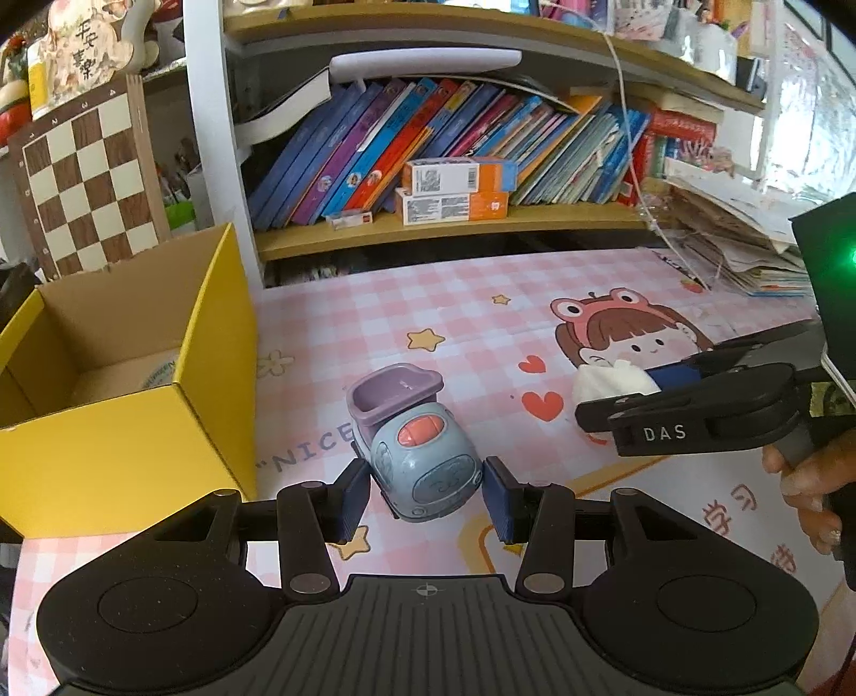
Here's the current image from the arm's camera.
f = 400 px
Prompt: Pick the farther one: the blue-grey toy car or the open yellow box.
Response: The open yellow box.

Prompt: How broad is the blue-grey toy car in inches?
Response: Around 1.4 in.

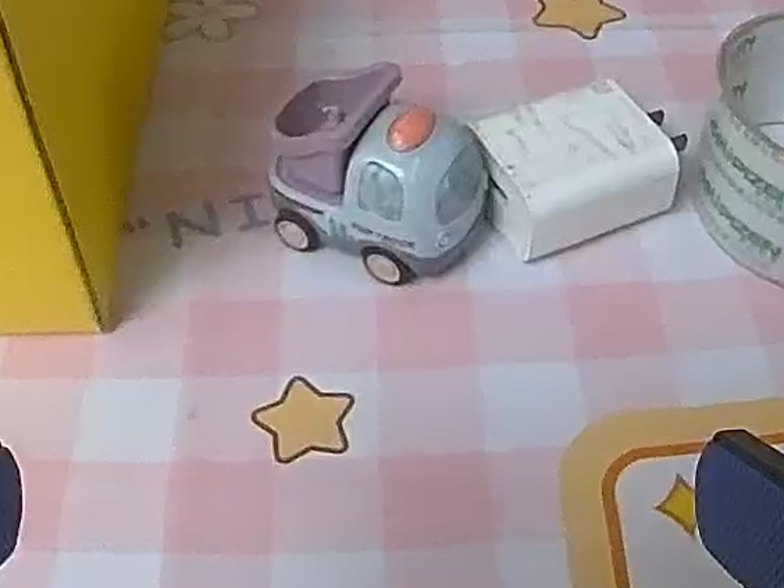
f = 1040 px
Prompt: How broad is the white charger plug in inches?
Response: Around 2.2 in.

